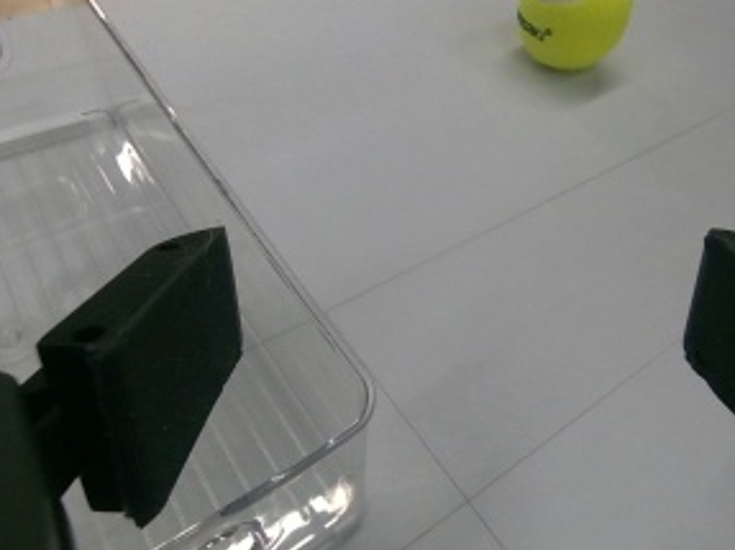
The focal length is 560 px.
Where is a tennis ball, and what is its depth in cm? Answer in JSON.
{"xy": [569, 29], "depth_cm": 31.2}
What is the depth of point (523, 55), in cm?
36.3
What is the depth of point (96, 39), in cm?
33.1
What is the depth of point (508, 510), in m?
0.182
